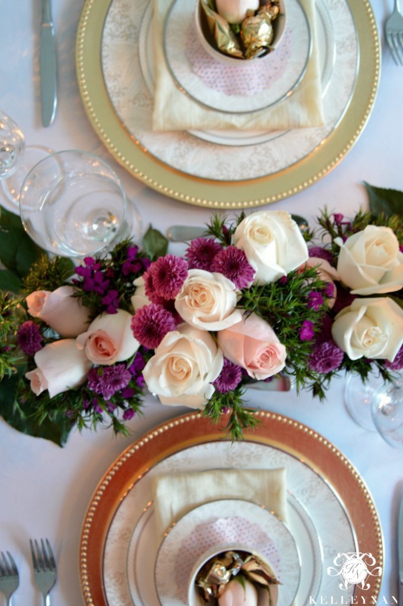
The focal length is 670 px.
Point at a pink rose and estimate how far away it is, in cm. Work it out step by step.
Location: (253, 347)
Endpoints: (225, 328), (282, 368)
Size in the image = sqrt((282 - 225)^2 + (368 - 328)^2) = 70 px
True size ≈ 5.5 cm
Distance = focal length * true size / size in the image = 670 * 5.5 / 70 = 52.6 cm
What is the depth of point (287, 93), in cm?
71.8
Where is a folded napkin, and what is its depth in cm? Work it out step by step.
Location: (215, 489)
Endpoints: (154, 499), (284, 483)
Size in the image = sqrt((284 - 154)^2 + (499 - 483)^2) = 131 px
True size ≈ 14.1 cm
Distance = focal length * true size / size in the image = 670 * 14.1 / 131 = 72.1 cm
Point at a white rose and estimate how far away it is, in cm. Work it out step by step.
Location: (184, 367)
Endpoints: (166, 403), (202, 330)
Size in the image = sqrt((202 - 166)^2 + (403 - 330)^2) = 81 px
True size ≈ 6.2 cm
Distance = focal length * true size / size in the image = 670 * 6.2 / 81 = 51.3 cm
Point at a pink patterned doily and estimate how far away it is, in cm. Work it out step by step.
Location: (223, 537)
Endpoints: (177, 558), (267, 534)
Size in the image = sqrt((267 - 177)^2 + (558 - 534)^2) = 93 px
True size ≈ 9.7 cm
Distance = focal length * true size / size in the image = 670 * 9.7 / 93 = 69.9 cm
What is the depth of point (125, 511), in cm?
73.6
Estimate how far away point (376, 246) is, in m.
0.575
